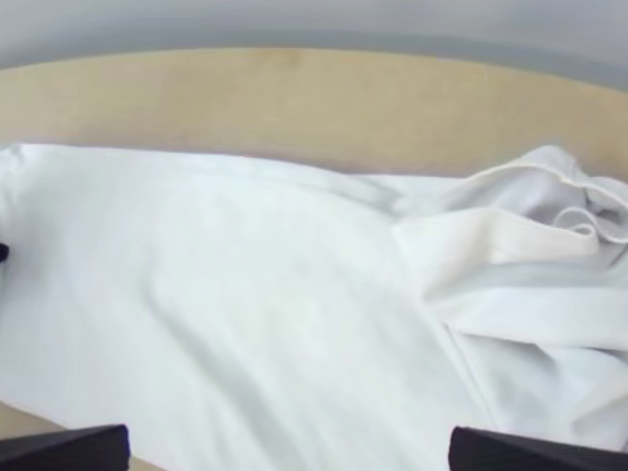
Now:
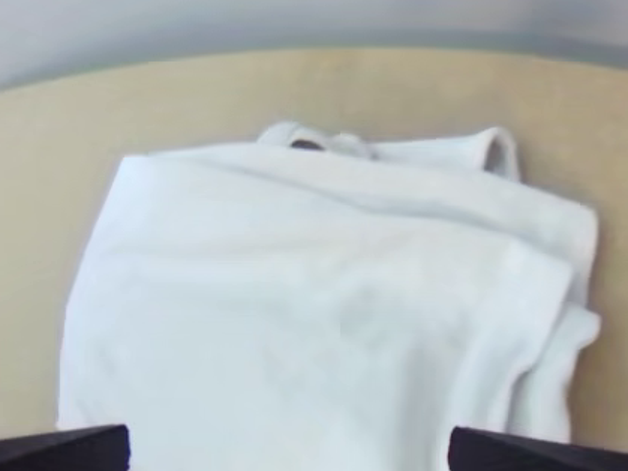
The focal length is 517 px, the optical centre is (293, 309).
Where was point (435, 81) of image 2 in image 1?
[372, 82]
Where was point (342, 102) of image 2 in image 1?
[284, 99]
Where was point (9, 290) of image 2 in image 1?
out of view
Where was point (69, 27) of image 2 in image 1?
[36, 17]
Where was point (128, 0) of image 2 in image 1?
out of view
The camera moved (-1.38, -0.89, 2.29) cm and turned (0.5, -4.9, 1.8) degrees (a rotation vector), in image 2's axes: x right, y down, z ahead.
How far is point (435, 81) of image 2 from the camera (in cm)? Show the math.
Same point in image 1: (372, 82)
Lens distortion: too large to triangulate
Depth by eye ≈ 30.0 cm
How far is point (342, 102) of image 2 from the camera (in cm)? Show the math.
Same point in image 1: (284, 99)
Lens distortion: too large to triangulate
Depth by eye ≈ 32.4 cm
